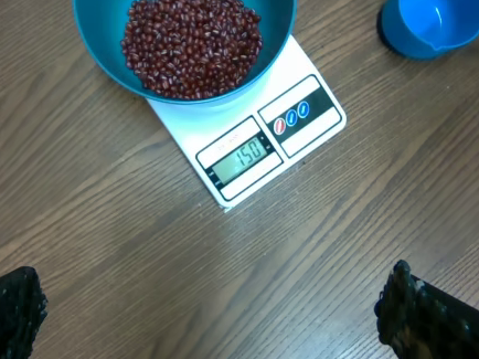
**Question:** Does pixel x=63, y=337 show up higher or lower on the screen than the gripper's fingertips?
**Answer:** In the shot, pixel x=63, y=337 appears lower than the gripper's fingertips.

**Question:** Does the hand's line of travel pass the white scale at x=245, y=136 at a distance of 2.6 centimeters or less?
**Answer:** no

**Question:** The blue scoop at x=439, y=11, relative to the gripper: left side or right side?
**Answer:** Right, as far as I can tell.

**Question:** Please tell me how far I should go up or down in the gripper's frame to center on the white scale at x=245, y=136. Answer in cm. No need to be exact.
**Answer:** It's 6 centimeters down in the gripper's frame.

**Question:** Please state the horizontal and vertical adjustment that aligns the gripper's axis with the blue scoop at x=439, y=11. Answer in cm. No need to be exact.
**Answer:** It's 23 centimeters right and 5 centimeters up in the gripper's frame.

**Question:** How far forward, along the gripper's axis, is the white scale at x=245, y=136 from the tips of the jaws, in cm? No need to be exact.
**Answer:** About 25 centimeters.

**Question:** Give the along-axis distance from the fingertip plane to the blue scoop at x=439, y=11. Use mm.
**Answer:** 337 millimeters more.

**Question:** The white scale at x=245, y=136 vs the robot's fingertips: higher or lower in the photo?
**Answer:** The white scale at x=245, y=136 is higher in the photo.

